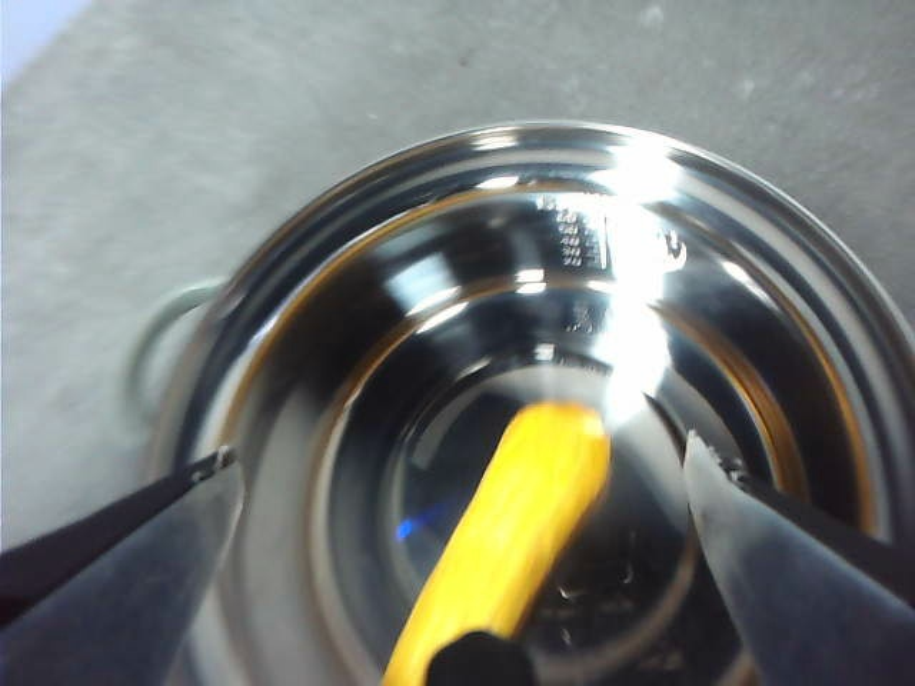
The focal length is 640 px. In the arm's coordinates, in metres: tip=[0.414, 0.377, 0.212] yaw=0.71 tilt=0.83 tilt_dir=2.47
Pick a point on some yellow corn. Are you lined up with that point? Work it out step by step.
Yellow corn: pixel (545, 478)
Spot straight below the gripper: (523, 538)
Gap right in the image ≈ 0.008 m
Gap up in the image ≈ 0.020 m
Image right, in the arm's axes = (cos(yaw), sin(yaw)) = (cos(0.71), sin(0.71)) = (0.758, 0.652)
Image up, in the arm's axes = (-sin(yaw), cos(yaw)) = (-0.652, 0.758)
Move = gap right * image right + gap up * image up = 0.008 * (0.758, 0.652) + 0.020 * (-0.652, 0.758) = (-0.007, 0.020) m
Target = tip + move = (0.414, 0.377) + (-0.007, 0.020) = (0.407, 0.397) m
Distance to move = sqrt((-0.007)^2 + 0.020^2) = 0.021 m
Lined up (within 0.02 m)? 0.021 >= 0.02, so no
